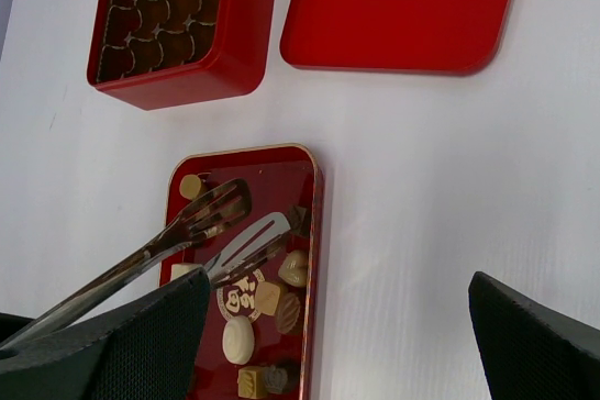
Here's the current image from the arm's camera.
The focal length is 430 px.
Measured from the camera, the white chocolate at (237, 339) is 34.4 centimeters away.
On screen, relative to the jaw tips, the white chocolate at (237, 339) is lower.
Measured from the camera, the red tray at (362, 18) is 33.8 centimeters away.
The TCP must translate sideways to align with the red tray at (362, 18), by 1.4 centimeters to the right.
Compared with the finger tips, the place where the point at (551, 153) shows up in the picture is higher.
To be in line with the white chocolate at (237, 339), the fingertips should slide 8.4 centimeters to the left.
